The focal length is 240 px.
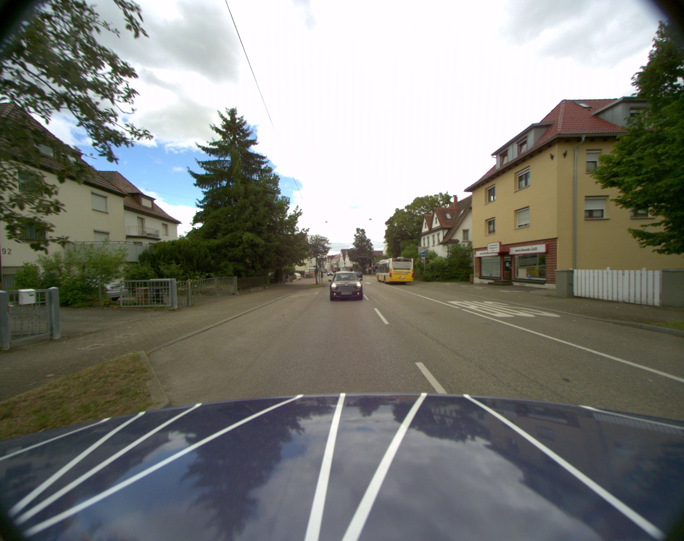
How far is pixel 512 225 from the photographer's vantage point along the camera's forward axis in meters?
18.4

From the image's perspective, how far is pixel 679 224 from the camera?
279 inches

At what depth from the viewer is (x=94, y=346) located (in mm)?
5730

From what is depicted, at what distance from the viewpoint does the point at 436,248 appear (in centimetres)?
3337

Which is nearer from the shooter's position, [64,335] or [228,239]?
[64,335]

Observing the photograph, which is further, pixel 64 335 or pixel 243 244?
pixel 243 244

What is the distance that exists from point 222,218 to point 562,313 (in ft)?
70.0

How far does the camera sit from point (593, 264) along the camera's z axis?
14624 millimetres

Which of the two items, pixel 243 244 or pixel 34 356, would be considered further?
pixel 243 244

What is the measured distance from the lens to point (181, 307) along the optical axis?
1059 centimetres

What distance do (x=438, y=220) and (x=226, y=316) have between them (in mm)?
29882

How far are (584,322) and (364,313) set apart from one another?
6.79 m

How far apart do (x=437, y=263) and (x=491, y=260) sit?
672 cm

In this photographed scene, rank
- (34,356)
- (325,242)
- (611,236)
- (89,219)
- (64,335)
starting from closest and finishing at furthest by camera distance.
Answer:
(34,356)
(64,335)
(611,236)
(89,219)
(325,242)

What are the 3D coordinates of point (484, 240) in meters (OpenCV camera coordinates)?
(12.92, -2.96, 21.93)

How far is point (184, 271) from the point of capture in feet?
56.1

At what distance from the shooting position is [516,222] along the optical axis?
18.0m

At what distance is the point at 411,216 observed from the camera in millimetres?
45285

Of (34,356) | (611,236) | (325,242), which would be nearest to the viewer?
(34,356)

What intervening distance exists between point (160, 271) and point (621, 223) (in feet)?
99.3

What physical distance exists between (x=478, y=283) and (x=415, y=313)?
16627 millimetres

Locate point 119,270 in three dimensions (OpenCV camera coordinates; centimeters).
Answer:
(-1030, -13, 1105)

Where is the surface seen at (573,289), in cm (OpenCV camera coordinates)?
(1056, 75, 1104)
